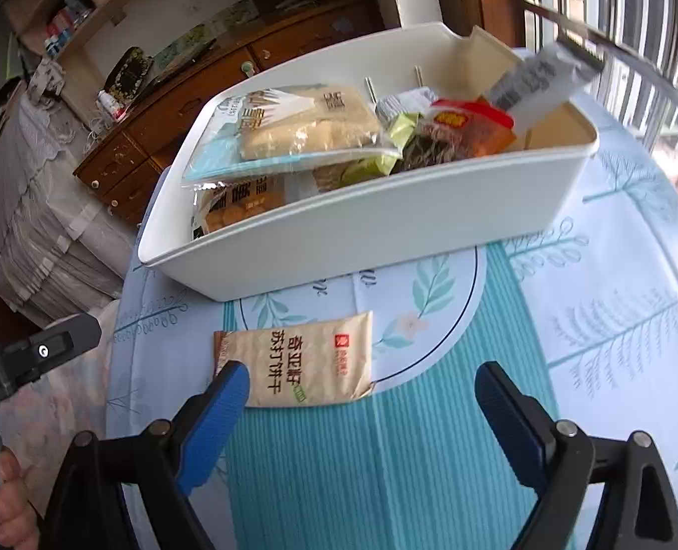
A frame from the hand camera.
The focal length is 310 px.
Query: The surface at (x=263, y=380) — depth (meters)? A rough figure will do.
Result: ~0.19 meters
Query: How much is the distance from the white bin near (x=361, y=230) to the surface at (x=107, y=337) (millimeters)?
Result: ~593 millimeters
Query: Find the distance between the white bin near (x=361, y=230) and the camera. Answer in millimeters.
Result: ~168 millimeters
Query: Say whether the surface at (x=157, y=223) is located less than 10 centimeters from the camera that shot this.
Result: no
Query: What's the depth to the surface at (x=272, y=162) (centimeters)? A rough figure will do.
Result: ~18 centimeters
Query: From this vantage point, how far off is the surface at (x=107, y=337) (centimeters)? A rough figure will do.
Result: ~48 centimeters
